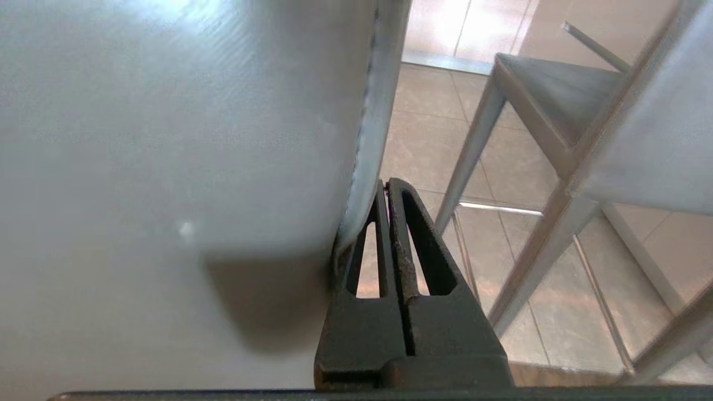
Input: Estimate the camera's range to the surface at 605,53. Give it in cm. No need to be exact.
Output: 138 centimeters
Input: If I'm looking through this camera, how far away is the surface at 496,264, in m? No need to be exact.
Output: 1.08 meters
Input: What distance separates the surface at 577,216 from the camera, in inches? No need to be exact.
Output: 19 inches
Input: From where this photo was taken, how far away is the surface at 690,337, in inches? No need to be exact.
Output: 25 inches
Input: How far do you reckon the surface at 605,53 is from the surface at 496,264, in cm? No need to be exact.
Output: 98 centimeters
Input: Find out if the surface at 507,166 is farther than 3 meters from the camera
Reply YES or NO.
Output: NO
